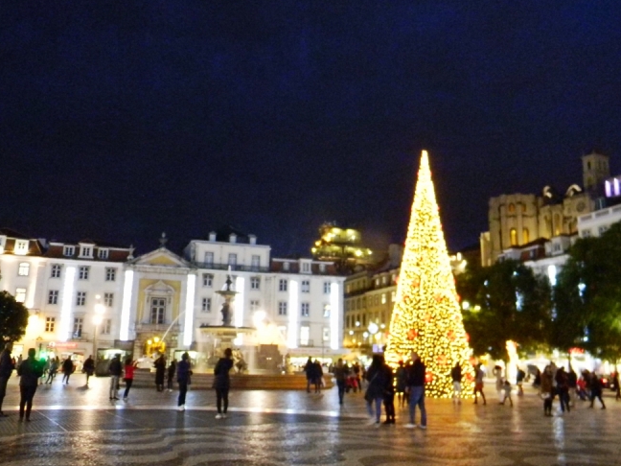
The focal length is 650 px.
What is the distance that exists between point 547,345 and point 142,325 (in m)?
43.6

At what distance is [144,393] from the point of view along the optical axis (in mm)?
29830

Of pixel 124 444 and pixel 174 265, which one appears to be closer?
pixel 124 444

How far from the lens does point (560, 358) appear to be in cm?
6272

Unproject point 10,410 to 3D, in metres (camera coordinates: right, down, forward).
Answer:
(-8.61, 5.09, 18.72)

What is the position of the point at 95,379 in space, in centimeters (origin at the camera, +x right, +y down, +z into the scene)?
(-1581, 1073, 4800)

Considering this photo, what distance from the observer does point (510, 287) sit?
52.5 m

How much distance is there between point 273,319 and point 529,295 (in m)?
35.0

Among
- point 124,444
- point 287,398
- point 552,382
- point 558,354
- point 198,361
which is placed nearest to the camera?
point 124,444

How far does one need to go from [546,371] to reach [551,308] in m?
28.6

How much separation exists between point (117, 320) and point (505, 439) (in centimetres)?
6494

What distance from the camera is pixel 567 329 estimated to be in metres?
43.2

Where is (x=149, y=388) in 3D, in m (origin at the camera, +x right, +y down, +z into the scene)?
(-8.50, 8.19, 34.41)

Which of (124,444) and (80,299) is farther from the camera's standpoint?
(80,299)

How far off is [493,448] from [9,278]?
68.7 metres

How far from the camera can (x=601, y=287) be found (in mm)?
38615

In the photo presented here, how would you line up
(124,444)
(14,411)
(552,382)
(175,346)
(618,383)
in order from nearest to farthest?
(124,444), (14,411), (552,382), (618,383), (175,346)

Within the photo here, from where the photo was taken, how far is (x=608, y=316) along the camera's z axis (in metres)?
37.0

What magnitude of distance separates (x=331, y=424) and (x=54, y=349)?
59.9m

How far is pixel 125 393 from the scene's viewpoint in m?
24.2

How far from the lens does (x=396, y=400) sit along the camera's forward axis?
2898cm

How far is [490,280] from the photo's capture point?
2114 inches

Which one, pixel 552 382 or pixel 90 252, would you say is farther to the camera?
pixel 90 252
